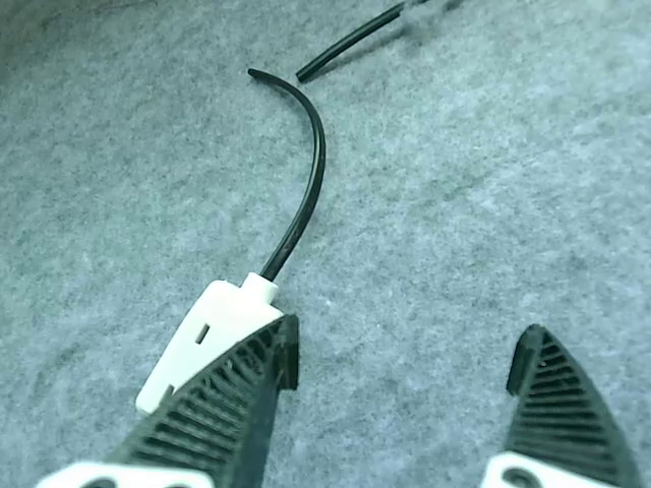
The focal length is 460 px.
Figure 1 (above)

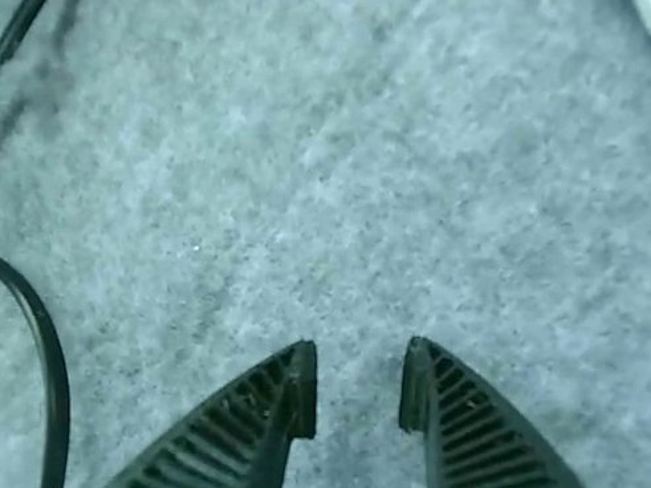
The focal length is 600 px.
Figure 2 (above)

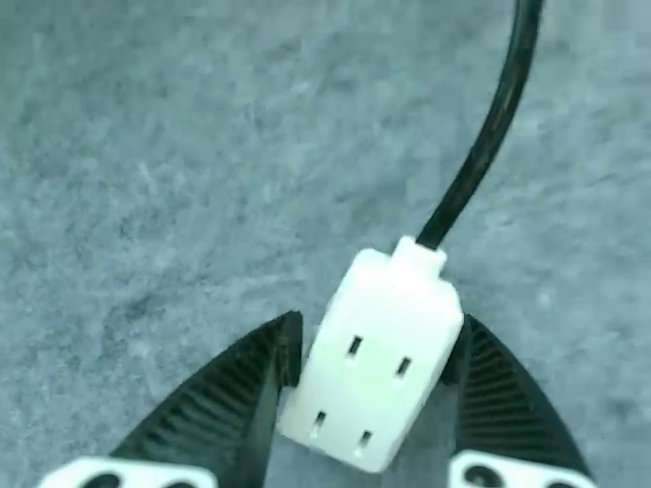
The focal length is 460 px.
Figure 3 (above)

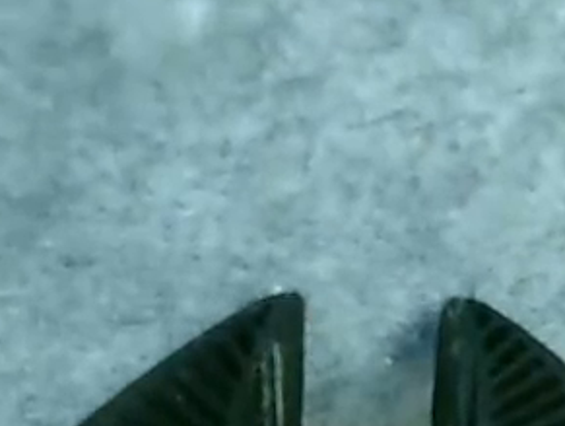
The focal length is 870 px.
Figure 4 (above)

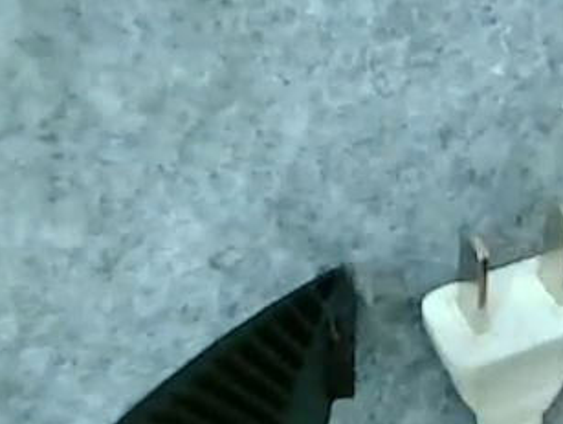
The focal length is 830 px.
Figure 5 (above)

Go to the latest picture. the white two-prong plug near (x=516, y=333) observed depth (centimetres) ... 11.2
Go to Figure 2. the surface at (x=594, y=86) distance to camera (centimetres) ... 11.5
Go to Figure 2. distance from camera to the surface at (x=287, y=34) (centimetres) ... 14.1
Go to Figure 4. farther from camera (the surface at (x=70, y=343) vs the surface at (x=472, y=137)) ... surface at (x=70, y=343)
